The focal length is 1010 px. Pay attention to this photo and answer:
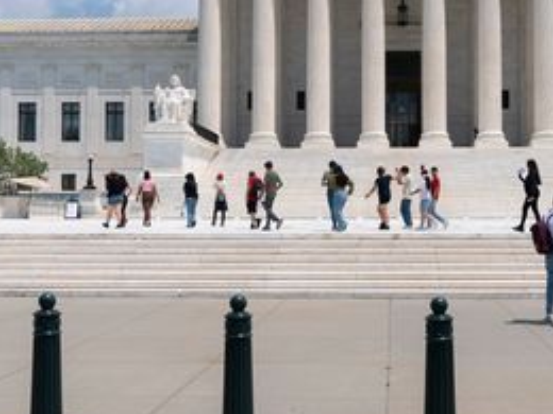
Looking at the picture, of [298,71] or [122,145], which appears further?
[122,145]

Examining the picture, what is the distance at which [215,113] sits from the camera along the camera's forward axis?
161 ft

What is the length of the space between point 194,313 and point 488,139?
31911 mm

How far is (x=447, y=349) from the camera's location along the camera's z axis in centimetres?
641

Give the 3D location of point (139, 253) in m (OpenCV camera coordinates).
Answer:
(-2.77, 0.95, 20.93)

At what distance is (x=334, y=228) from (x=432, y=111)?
2333 centimetres

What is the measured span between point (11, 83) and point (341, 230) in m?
48.7

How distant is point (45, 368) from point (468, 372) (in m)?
4.90

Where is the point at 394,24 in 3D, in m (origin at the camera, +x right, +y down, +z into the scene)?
(6.57, -10.19, 55.66)

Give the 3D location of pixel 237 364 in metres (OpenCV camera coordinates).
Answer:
(-0.25, 1.03, 6.69)

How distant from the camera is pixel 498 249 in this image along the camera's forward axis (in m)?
20.1

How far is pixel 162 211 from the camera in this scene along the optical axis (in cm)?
3929

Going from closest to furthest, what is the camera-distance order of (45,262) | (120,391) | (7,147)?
(120,391) < (45,262) < (7,147)

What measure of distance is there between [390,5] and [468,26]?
180 inches

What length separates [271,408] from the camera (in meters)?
8.66

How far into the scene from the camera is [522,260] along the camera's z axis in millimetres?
19629

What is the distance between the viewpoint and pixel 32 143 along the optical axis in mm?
68745

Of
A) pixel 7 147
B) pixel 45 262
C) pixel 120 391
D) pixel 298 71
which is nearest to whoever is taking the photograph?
pixel 120 391

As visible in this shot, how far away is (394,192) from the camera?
134 feet

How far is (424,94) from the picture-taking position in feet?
156

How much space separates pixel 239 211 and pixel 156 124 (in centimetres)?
511

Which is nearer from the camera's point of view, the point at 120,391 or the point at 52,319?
the point at 52,319

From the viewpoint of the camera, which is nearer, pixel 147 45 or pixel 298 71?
pixel 298 71
